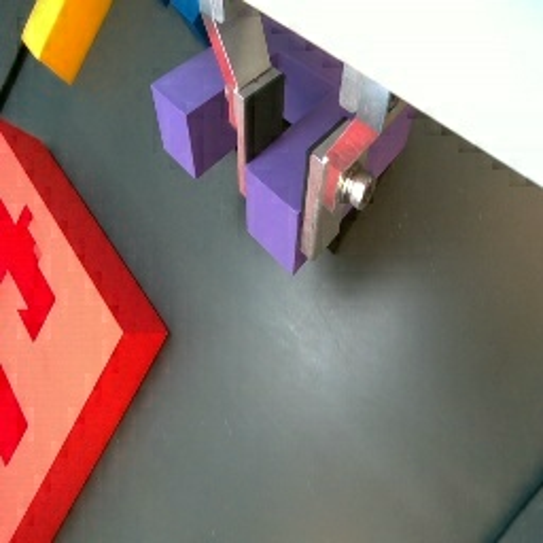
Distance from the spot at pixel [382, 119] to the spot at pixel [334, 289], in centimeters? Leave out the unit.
13.0
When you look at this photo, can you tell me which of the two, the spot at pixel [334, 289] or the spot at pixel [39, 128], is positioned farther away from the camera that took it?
spot at pixel [39, 128]
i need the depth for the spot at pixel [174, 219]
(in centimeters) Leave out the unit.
28.0
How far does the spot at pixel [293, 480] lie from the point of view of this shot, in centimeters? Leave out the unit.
22.4
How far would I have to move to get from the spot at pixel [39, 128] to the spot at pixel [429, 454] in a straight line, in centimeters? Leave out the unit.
43.0
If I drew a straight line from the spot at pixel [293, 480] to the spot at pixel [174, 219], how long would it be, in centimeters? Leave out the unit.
17.8
